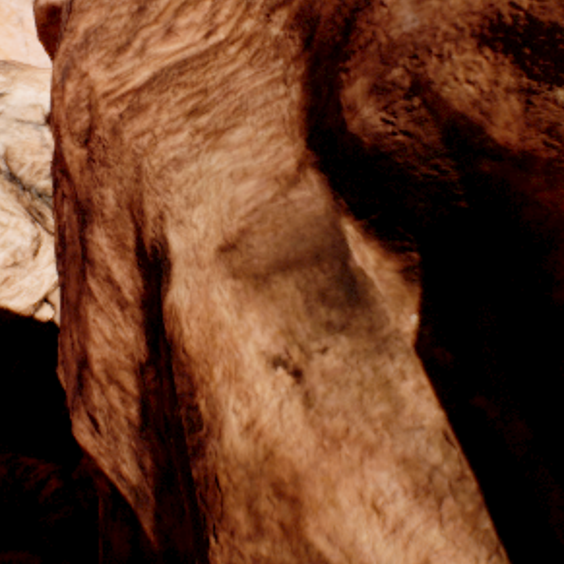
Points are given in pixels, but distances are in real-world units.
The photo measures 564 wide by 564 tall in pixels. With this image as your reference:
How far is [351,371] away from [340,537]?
88 cm

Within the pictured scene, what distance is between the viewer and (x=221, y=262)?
14.7 feet

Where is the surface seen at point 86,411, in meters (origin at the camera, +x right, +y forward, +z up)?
(-2.26, 7.25, -1.43)

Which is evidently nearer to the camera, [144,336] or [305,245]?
[305,245]

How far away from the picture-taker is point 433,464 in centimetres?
370

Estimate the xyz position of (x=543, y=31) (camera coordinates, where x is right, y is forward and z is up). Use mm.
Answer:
(1247, 2988, 1214)

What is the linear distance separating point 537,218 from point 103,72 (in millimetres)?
4363

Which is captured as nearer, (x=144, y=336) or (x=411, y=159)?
(x=411, y=159)

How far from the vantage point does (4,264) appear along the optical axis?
15748 millimetres

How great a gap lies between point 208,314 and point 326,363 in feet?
3.05

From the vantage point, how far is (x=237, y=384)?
166 inches

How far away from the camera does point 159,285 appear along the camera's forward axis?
16.5ft

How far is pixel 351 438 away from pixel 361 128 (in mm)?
1800

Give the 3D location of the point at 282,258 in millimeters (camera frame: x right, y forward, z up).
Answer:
(-19, 4328, 184)

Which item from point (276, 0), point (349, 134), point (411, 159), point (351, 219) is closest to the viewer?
point (411, 159)

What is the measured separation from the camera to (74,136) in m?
6.19

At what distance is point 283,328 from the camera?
4.21m

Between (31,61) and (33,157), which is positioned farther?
(31,61)

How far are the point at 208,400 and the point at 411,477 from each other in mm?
1370

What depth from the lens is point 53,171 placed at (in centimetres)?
821

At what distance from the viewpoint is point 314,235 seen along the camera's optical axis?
4.37 metres

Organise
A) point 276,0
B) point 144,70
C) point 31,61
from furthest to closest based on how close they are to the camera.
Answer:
point 31,61
point 144,70
point 276,0

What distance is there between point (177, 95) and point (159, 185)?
0.86m
